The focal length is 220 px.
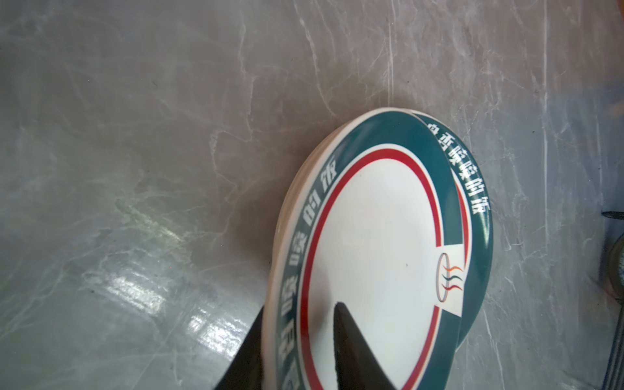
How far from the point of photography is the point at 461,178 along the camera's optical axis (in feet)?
0.54

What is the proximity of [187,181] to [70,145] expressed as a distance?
5.4 centimetres

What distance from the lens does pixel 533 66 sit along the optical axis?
231 mm

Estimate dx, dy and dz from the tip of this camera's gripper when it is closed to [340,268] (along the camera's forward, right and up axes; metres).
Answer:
(0.028, 0.021, 0.010)

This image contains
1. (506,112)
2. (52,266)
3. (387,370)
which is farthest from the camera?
(506,112)

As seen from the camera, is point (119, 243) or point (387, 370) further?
point (387, 370)

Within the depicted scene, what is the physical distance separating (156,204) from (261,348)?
0.310 feet

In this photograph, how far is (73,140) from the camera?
0.11 m

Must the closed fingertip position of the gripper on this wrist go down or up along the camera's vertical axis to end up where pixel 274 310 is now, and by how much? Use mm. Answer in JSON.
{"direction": "up", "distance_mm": 17}

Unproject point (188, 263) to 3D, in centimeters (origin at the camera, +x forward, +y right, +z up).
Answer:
(12.7, -6.7, -3.9)

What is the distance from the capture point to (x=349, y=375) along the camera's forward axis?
0.07 metres

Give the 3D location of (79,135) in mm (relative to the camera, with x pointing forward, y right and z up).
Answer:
(109, -112, 26)

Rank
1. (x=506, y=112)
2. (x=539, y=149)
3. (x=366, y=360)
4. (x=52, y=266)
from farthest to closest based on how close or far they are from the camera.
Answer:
1. (x=539, y=149)
2. (x=506, y=112)
3. (x=52, y=266)
4. (x=366, y=360)

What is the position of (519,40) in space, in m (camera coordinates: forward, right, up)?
(0.221, 0.218, 0.143)

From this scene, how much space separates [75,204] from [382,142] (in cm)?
16.4

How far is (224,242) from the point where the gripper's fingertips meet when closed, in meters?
0.07

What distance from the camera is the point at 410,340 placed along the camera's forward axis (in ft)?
0.49

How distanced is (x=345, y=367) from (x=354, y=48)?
175mm

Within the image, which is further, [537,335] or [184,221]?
[537,335]

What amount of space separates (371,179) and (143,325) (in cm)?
15.0

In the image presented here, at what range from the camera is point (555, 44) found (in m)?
0.24

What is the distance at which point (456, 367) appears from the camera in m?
0.21

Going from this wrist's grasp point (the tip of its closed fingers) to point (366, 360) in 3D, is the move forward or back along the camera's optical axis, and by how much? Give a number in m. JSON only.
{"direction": "back", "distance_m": 0.030}

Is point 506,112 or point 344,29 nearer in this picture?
point 344,29

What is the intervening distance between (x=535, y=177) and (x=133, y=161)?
0.36 m

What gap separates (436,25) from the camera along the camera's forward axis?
0.18 m

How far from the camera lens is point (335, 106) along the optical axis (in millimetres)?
155
